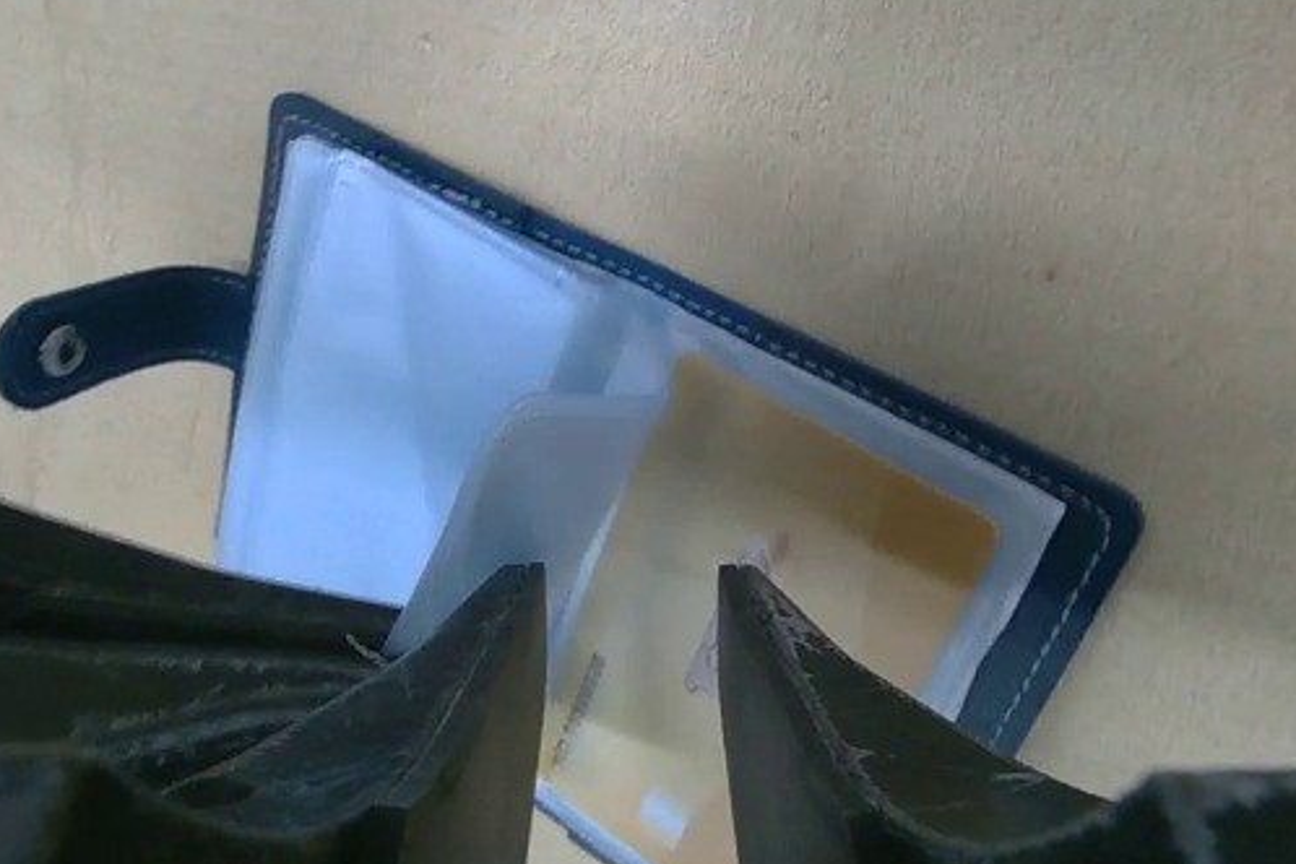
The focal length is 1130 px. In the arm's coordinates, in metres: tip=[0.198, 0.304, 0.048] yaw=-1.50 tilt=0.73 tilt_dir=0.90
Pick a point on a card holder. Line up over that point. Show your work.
Card holder: at (792, 454)
Spot straight below the gripper: (763, 492)
Offset right in the image ≈ 0.005 m
Offset up in the image ≈ 0.008 m
Image right, in the arm's axes = (cos(yaw), sin(yaw)) = (cos(-1.50), sin(-1.50)) = (0.071, -0.997)
Image up, in the arm's axes = (-sin(yaw), cos(yaw)) = (0.997, 0.071)
Move = offset right × image right + offset up × image up = 0.005 × (0.071, -0.997) + 0.008 × (0.997, 0.071) = (0.008, -0.004) m
New position = tip + move = (0.198, 0.304) + (0.008, -0.004) = (0.206, 0.300) m
Length of the move = √(0.008² + (-0.004)²) = 0.009 m
Lined up before the move (within 0.02 m)? 0.009 < 0.02, so yes
